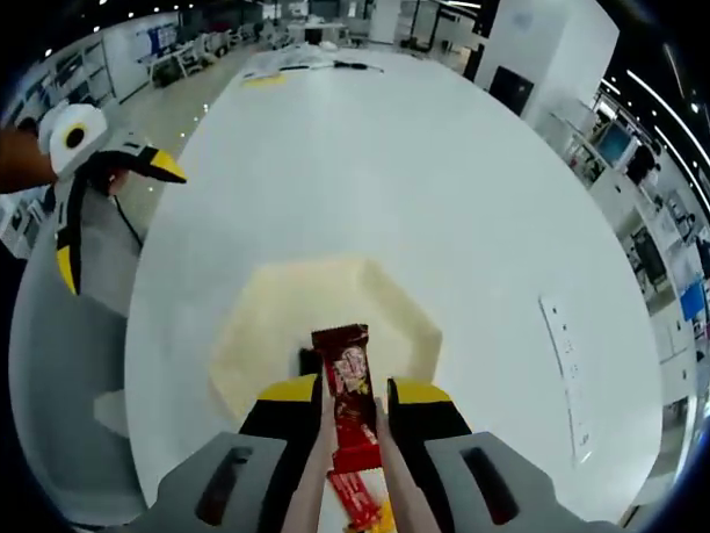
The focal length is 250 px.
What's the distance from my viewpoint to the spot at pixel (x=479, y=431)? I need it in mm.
198 millimetres

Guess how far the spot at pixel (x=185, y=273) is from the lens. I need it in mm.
257 millimetres

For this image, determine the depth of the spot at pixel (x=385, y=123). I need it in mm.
485 millimetres

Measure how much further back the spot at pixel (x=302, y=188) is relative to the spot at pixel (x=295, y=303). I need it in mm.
97 millimetres

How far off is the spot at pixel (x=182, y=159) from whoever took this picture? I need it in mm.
374 millimetres

